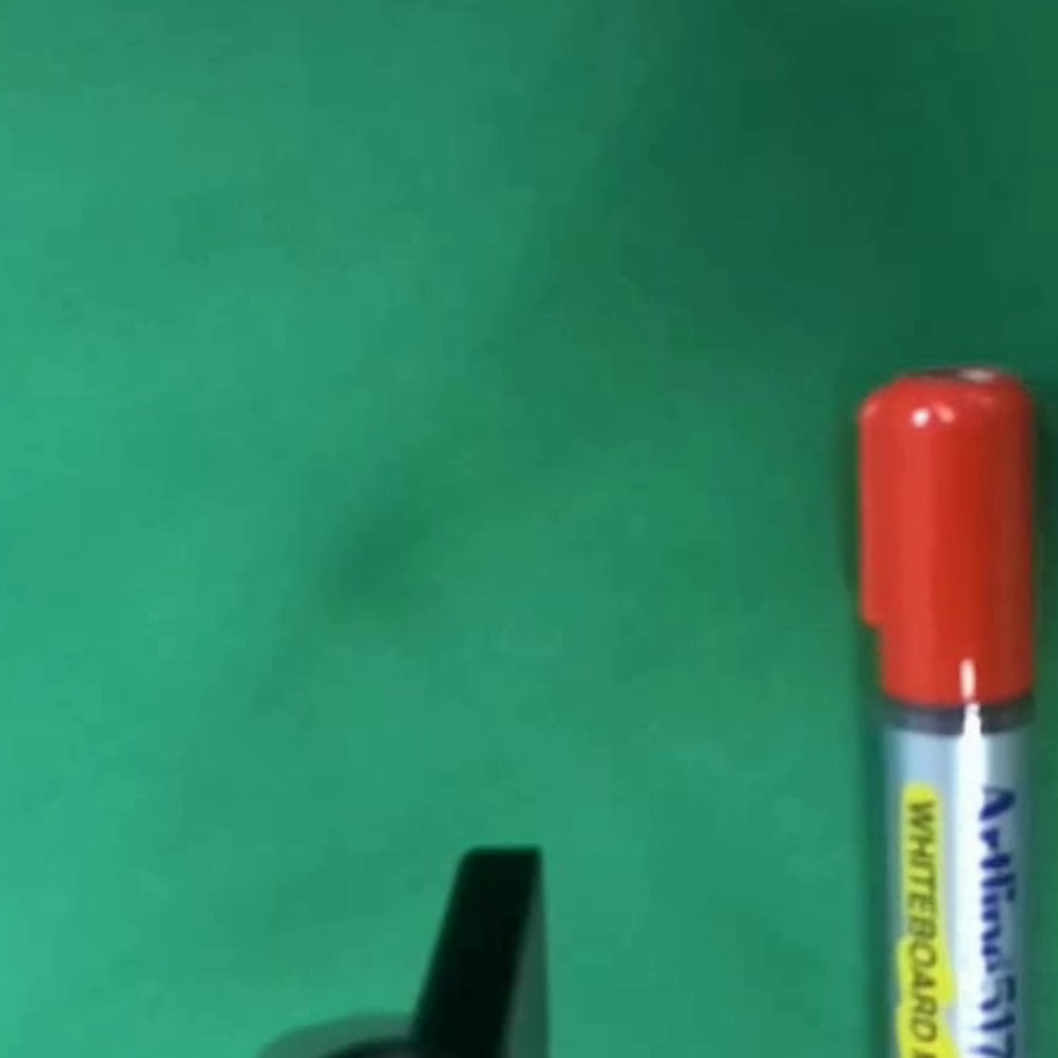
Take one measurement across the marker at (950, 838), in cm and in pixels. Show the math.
Actual size ≈ 1.7 cm
Edge pixels: (886, 838), (1026, 838)
Size in the image = 1026 − 886 = 140 px
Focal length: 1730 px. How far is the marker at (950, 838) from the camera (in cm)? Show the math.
Depth = focal length × actual size / size in the image = 1730 × 1.7 / 140 = 21.0 cm
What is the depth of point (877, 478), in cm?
19.7
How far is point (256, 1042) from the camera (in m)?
0.227
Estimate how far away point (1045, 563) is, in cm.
20.8
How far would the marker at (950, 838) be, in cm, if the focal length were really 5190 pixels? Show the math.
Depth = focal length × actual size / size in the image = 5190 × 1.7 / 140 = 63.0 cm
